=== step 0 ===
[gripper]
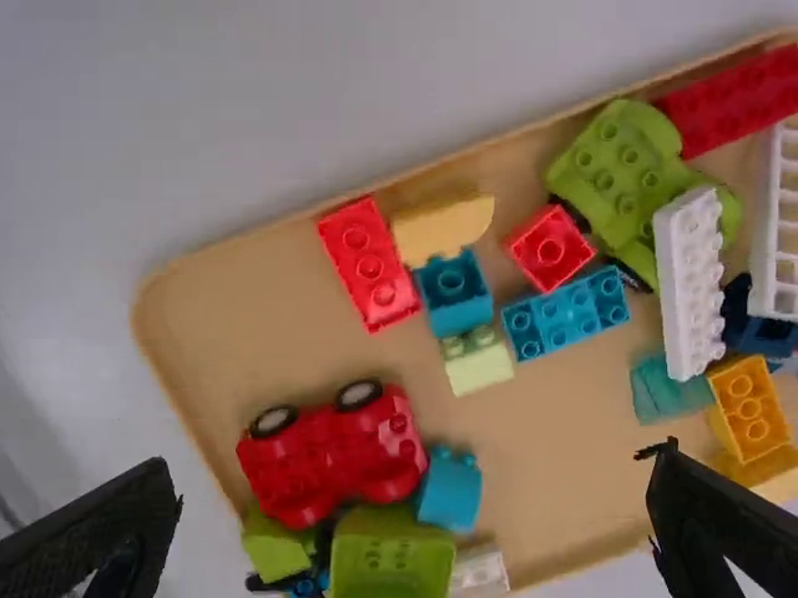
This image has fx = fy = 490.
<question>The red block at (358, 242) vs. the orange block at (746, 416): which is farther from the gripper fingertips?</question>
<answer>the orange block</answer>
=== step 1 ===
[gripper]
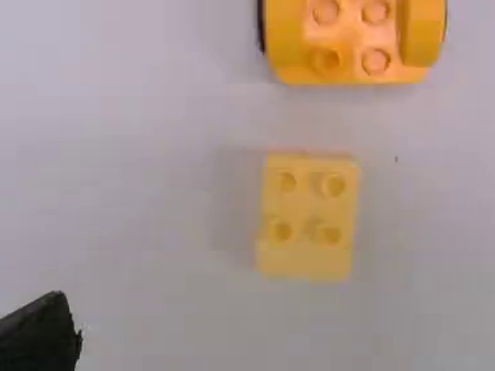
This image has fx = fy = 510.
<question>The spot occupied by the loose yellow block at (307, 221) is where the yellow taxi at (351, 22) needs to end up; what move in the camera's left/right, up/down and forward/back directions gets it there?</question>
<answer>left: 0.6 inches, down: 2.6 inches, forward: 0.4 inches</answer>
